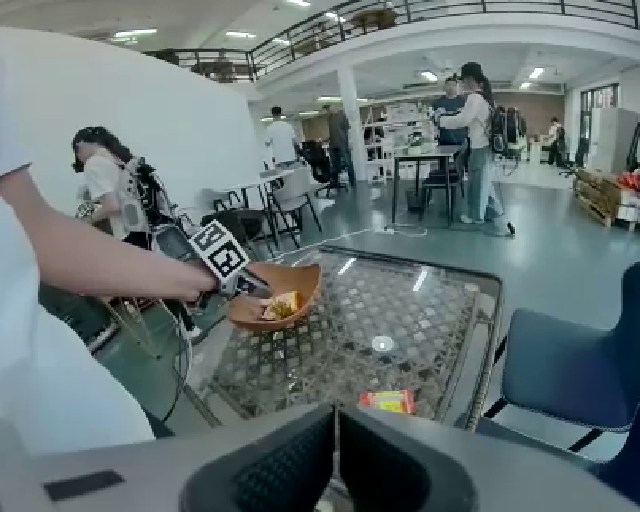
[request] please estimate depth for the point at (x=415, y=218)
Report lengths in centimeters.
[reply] 264.6 cm
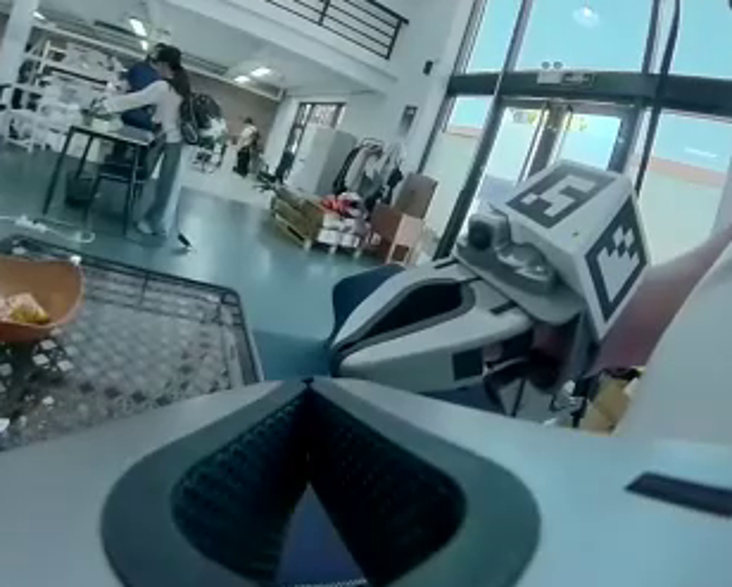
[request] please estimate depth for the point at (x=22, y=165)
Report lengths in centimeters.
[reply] 235.0 cm
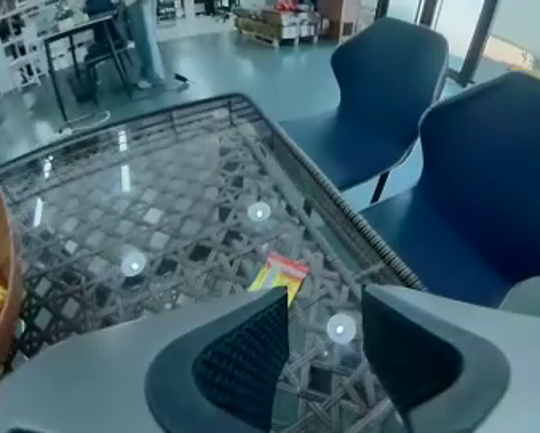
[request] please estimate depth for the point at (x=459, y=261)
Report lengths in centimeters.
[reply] 44.9 cm
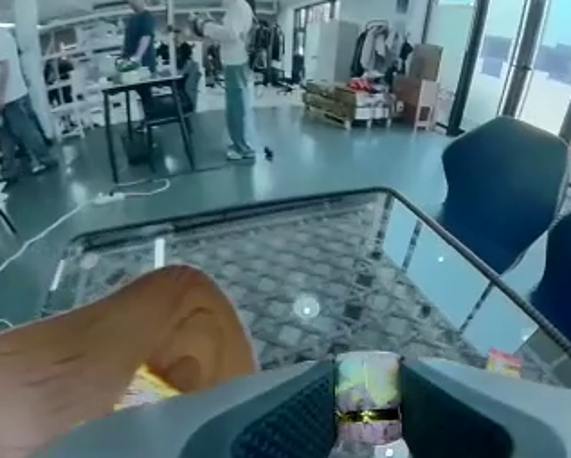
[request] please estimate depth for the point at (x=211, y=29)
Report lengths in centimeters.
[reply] 175.7 cm
